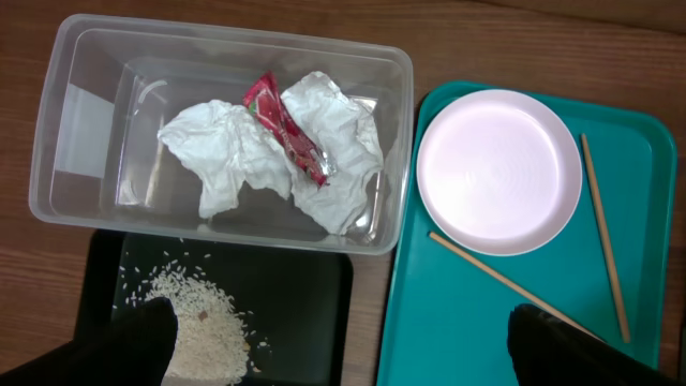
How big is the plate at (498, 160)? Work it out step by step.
Real span ≈ 18.8 cm
Opposite edges: (499, 90), (499, 254)
Apparent span = 254 − 90 = 164 px
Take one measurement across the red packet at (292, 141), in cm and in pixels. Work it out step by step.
Real span ≈ 12.6 cm
Opposite edges: (255, 85), (322, 185)
Apparent span = √((322 − 255)² + (185 − 85)²) = 120 px
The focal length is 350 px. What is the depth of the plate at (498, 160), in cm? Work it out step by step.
Depth = focal length × real span ÷ apparent span = 350 × 18.8 ÷ 164 = 40.1 cm
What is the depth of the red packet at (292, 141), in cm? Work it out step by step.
Depth = focal length × real span ÷ apparent span = 350 × 12.6 ÷ 120 = 36.8 cm
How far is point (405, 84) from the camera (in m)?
0.31
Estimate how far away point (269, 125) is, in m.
0.36
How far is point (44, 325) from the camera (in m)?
0.38
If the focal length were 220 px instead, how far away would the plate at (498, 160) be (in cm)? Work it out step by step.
Depth = focal length × real span ÷ apparent span = 220 × 18.8 ÷ 164 = 25.2 cm
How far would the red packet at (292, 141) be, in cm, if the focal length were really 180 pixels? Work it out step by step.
Depth = focal length × real span ÷ apparent span = 180 × 12.6 ÷ 120 = 18.9 cm
